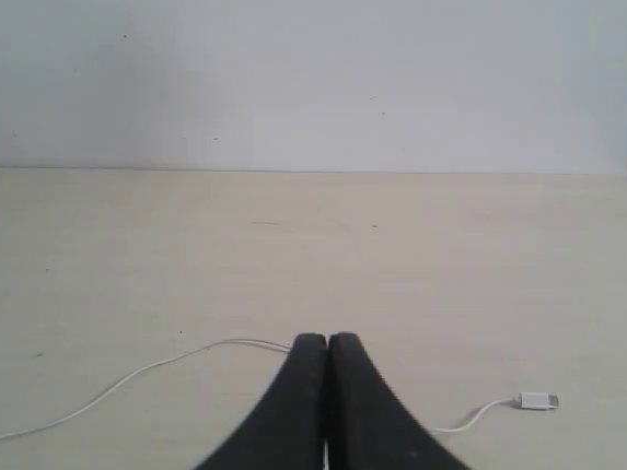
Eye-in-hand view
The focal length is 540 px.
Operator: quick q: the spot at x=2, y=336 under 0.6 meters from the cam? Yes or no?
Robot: yes
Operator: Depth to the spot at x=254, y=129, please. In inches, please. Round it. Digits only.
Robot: 26
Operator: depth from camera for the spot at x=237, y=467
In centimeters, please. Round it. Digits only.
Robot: 7
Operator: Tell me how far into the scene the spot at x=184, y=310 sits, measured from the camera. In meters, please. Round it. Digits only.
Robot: 0.45
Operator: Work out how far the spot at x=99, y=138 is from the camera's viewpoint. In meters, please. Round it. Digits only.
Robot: 0.68
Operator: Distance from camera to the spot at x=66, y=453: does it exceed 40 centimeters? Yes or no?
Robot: no
